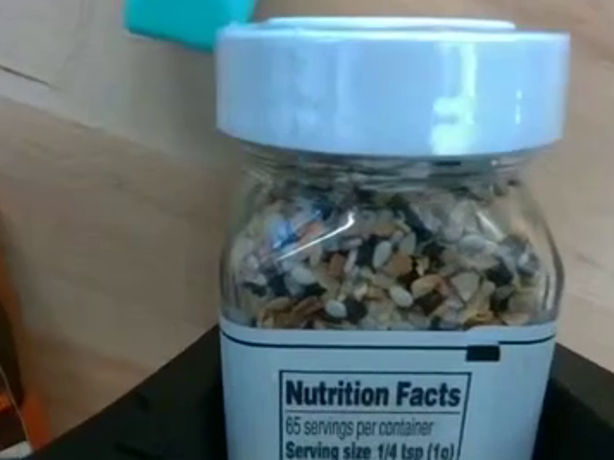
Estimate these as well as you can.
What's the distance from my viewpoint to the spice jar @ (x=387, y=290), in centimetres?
6.3 cm.

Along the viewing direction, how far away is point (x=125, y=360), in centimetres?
11.8 cm.

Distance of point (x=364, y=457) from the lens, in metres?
0.068 m.

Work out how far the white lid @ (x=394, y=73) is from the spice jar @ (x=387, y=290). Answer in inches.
0.9 in.

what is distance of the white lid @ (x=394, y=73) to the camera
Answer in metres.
0.055 m.

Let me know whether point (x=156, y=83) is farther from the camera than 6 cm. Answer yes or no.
Yes.

